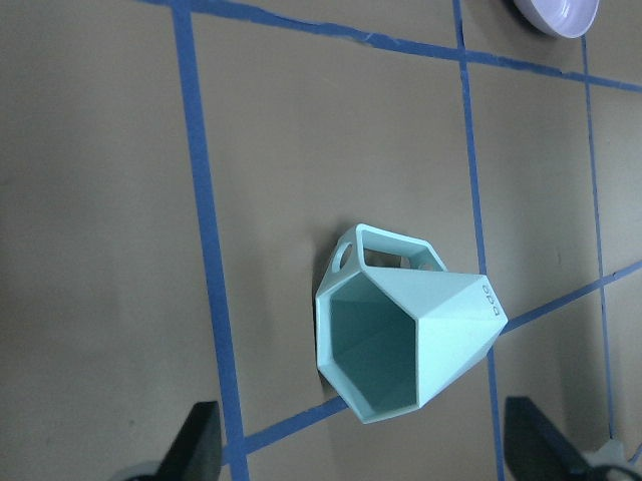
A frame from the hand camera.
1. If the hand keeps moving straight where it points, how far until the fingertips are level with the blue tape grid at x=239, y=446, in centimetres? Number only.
8.4
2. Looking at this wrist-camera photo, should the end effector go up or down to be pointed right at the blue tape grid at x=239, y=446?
down
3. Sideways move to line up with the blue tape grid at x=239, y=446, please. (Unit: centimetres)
5.9 left
